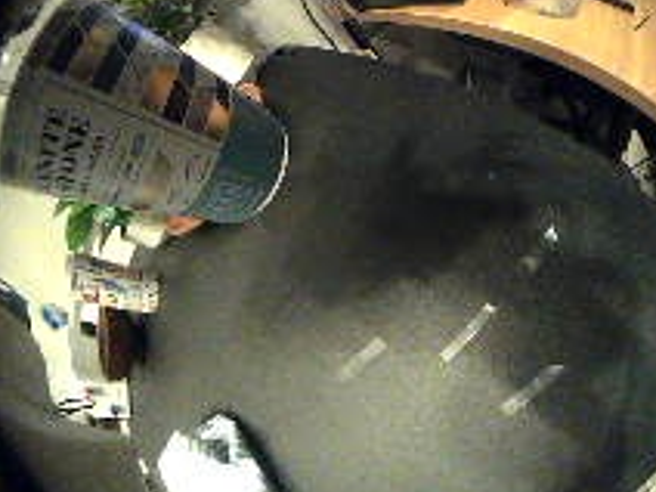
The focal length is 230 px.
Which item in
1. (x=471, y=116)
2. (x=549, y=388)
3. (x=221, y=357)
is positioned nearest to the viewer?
(x=549, y=388)

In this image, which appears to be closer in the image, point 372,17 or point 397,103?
point 397,103

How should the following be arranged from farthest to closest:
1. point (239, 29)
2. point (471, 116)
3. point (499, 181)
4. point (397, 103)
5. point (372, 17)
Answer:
point (239, 29)
point (372, 17)
point (397, 103)
point (471, 116)
point (499, 181)

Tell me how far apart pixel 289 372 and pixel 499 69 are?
652 millimetres

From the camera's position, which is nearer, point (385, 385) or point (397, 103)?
point (385, 385)

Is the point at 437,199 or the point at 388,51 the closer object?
the point at 437,199

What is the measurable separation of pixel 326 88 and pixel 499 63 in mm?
402

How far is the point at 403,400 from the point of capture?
149 millimetres

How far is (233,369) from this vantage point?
248 millimetres

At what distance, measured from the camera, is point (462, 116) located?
0.547ft

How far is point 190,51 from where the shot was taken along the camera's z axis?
285 millimetres

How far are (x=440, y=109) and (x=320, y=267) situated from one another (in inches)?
7.40

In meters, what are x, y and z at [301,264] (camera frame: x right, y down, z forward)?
(-0.025, 0.018, 0.225)

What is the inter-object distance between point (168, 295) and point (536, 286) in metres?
0.495

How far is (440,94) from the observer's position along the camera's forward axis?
0.599 ft

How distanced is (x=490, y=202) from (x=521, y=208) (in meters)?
0.024

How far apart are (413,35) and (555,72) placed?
1.607 ft

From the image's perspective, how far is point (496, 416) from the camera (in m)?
0.111

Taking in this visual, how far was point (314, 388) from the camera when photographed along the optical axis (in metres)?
0.190

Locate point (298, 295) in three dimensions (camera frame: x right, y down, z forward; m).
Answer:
(-0.028, 0.046, 0.220)

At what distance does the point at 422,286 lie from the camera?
0.527 ft

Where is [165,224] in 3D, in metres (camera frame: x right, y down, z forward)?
(-0.258, -0.028, 0.333)

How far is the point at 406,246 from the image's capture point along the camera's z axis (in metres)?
0.173
